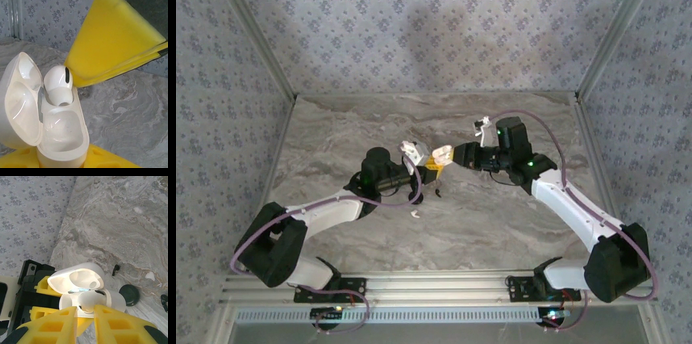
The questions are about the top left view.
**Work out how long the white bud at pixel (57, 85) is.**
Maybe 2.1cm.

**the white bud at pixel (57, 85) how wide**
Something like 1.4cm.

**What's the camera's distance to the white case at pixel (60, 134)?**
Depth: 7.6cm.

